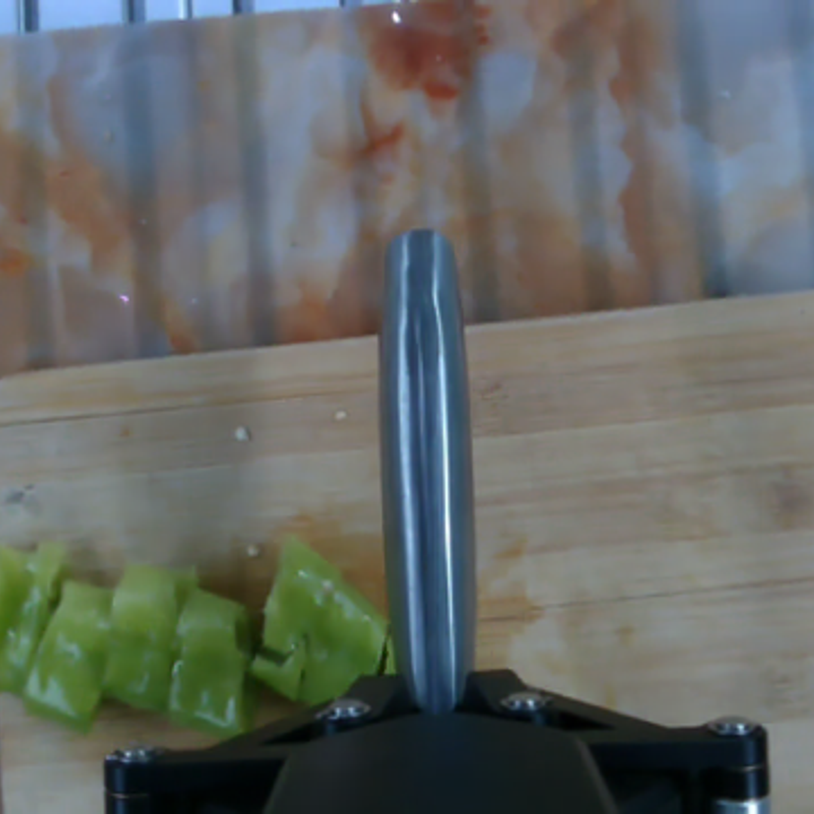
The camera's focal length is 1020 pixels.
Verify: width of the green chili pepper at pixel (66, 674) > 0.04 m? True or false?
False
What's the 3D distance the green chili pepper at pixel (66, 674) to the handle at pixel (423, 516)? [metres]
0.218 m or so.
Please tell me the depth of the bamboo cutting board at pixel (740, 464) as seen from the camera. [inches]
That's 13.4 in.
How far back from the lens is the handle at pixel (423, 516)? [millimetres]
It's 149 mm away.
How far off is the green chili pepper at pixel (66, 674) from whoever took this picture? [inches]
About 12.7 in.
